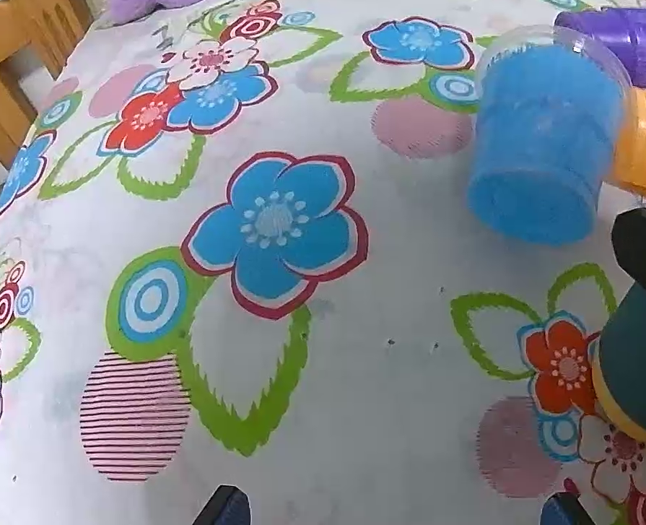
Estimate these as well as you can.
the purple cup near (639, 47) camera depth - 20.0 cm
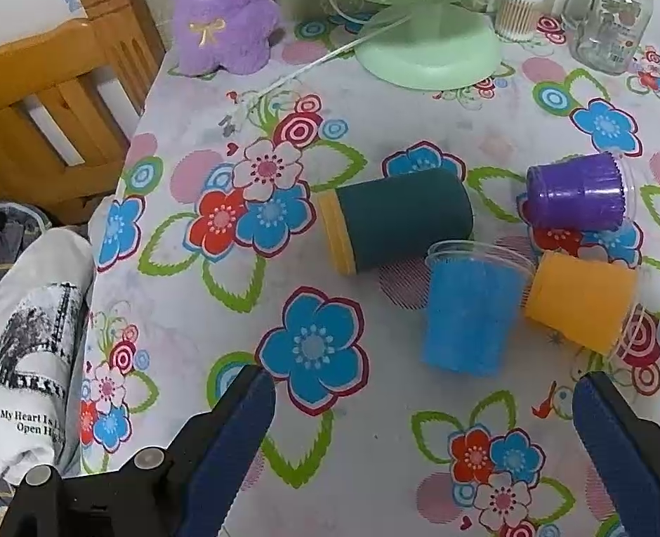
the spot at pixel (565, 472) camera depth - 25.5 cm
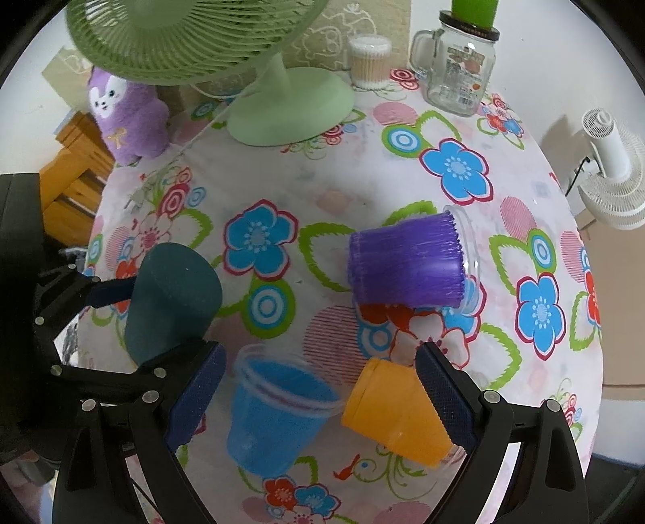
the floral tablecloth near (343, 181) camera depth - 23.3 cm
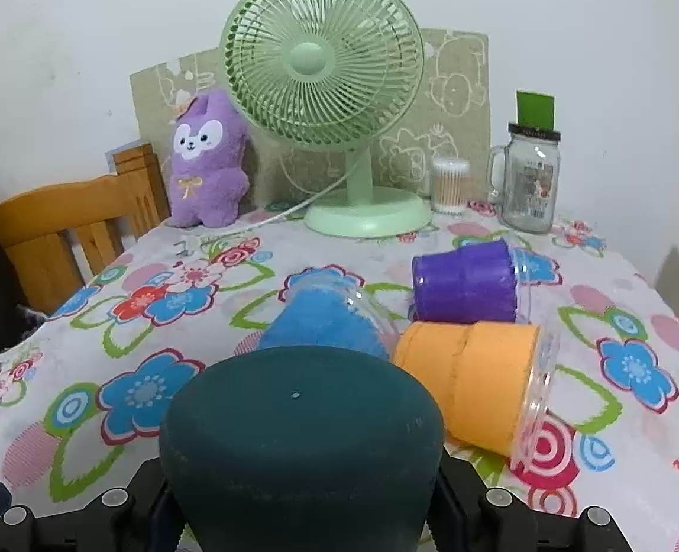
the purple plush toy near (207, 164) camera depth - 49.8 cm
